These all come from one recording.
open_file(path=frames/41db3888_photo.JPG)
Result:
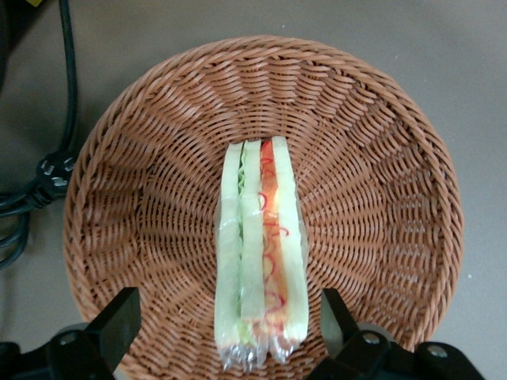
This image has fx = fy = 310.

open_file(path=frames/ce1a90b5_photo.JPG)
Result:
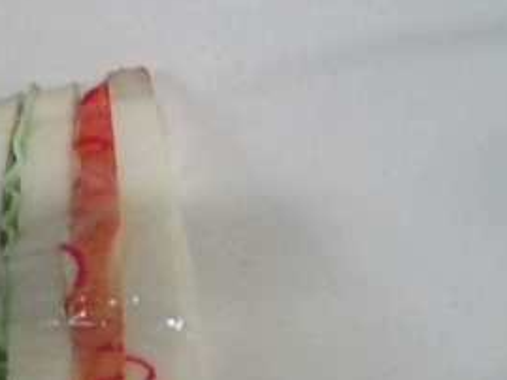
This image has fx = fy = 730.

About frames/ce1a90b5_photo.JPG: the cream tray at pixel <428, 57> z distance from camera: 20.4 cm
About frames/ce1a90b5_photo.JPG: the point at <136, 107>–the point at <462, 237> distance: 9.5 cm
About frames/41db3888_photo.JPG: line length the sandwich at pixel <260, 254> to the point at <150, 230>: 12.7 cm
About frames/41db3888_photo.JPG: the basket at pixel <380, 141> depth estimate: 24.4 cm
